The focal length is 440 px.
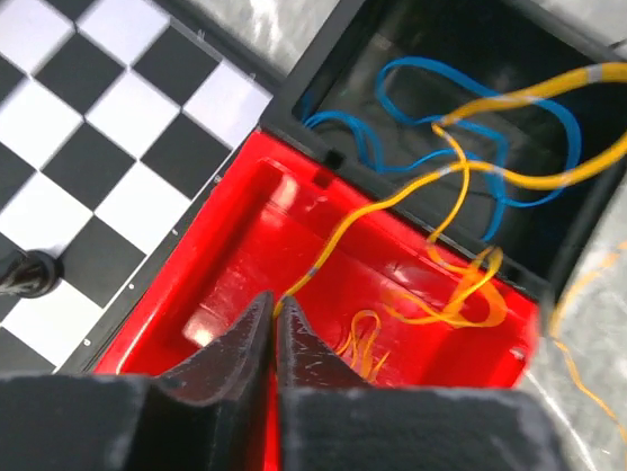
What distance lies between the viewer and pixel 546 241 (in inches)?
9.63

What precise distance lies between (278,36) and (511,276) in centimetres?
18.9

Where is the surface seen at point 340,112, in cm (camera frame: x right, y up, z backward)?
(1.6, 7.2, -26.2)

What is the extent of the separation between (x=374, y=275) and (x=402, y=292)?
0.063ft

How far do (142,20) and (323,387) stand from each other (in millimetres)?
235

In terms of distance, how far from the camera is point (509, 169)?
0.27m

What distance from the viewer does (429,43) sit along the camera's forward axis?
25.0cm

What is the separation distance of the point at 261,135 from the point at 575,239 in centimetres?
17.0

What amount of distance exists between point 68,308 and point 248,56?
0.533ft

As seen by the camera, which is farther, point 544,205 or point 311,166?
point 544,205

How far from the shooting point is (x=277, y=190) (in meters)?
0.21

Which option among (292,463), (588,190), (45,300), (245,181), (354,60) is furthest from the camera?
(354,60)

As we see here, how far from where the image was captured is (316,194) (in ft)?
0.60

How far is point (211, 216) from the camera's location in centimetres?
17.4

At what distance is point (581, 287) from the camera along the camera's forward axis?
10.88 inches

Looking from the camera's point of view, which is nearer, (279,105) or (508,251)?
(279,105)

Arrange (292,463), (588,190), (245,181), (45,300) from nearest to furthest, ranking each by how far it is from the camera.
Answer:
(292,463), (245,181), (45,300), (588,190)

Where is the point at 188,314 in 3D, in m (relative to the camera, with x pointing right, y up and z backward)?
(-0.068, -0.044, -0.237)

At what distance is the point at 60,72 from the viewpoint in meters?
0.23

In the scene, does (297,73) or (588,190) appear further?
(588,190)

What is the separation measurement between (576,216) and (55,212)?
0.27 m

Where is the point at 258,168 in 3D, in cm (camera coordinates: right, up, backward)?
(-2.3, 2.7, -18.0)

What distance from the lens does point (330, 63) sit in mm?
206
